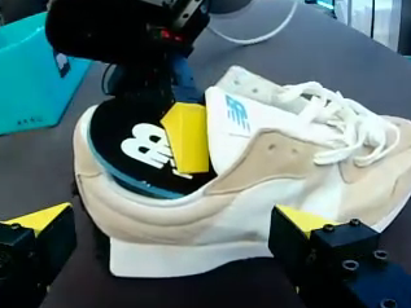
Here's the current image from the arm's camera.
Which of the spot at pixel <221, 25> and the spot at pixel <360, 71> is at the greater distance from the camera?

the spot at pixel <221, 25>

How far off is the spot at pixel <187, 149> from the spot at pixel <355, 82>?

347 mm

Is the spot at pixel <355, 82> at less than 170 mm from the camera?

no

